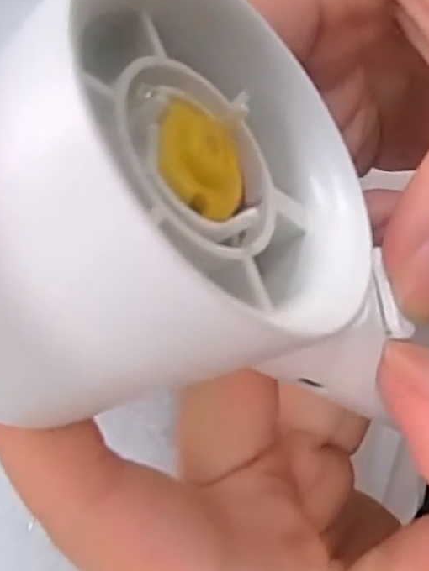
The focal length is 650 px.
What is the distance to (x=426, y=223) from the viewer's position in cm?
12.3

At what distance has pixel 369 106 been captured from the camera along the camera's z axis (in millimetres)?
175

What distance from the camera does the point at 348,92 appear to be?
0.166m

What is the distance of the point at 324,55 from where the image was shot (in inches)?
5.88

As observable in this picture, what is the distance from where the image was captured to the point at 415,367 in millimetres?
120

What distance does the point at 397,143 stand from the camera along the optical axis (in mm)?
188

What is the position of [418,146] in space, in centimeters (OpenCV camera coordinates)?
(5.9, -4.1, 19.0)

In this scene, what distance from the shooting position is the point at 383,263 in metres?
0.126

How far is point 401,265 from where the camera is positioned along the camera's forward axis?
0.410 feet

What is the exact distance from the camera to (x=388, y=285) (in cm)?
12.5
